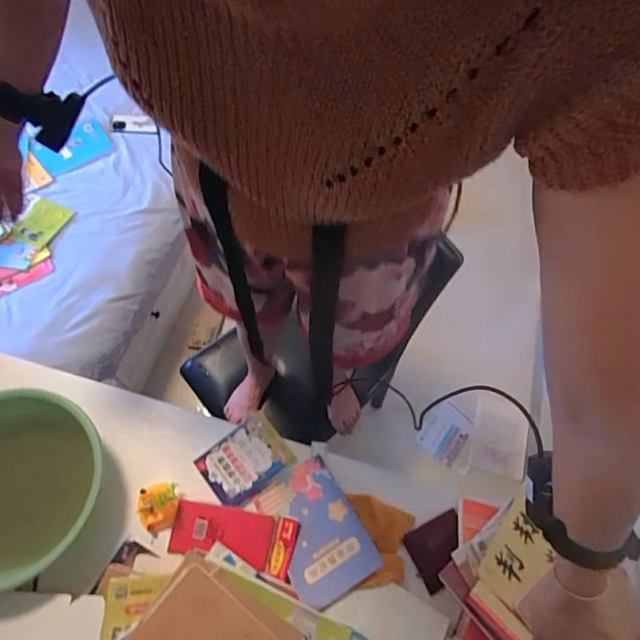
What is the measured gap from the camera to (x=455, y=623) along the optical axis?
0.701m

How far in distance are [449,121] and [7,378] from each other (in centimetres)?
93.3

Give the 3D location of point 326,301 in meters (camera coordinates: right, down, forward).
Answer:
(0.008, -0.021, 0.516)

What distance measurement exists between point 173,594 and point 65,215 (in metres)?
1.138

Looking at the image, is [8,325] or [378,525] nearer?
[378,525]

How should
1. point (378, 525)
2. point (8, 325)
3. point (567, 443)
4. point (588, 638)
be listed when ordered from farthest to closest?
point (8, 325)
point (378, 525)
point (588, 638)
point (567, 443)

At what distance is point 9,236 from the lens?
126.9cm

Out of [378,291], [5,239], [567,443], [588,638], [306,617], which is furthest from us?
[5,239]

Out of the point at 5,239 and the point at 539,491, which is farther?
the point at 5,239

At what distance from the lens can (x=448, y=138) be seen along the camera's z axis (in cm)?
22.6

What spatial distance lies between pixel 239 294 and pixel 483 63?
0.446m

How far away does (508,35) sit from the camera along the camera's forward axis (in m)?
0.179

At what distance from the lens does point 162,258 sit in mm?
1388

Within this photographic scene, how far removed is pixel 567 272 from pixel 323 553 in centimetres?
62.2

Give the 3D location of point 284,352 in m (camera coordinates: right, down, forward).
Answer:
(-0.091, 0.083, 1.157)

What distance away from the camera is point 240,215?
44.3 centimetres

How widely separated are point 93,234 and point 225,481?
0.904 metres

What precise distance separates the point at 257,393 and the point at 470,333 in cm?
81.5

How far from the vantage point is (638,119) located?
0.554ft

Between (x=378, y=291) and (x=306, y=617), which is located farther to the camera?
(x=306, y=617)

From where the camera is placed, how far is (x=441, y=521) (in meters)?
0.770

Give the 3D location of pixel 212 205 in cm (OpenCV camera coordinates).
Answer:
(-11.2, -12.0, 48.0)

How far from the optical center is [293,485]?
777 millimetres
